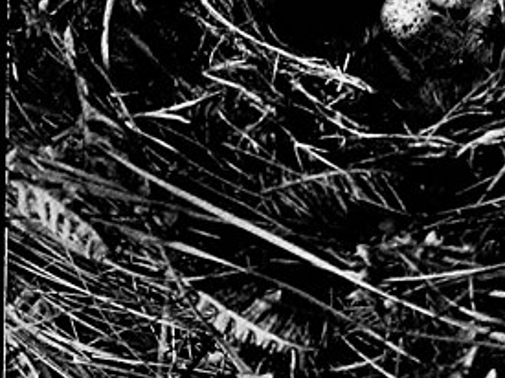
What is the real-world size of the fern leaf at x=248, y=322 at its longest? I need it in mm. The longest side of the fern leaf at x=248, y=322 is approximately 25 millimeters.
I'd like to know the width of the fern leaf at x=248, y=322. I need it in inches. The span of the fern leaf at x=248, y=322 from edge to edge is 0.4 inches.
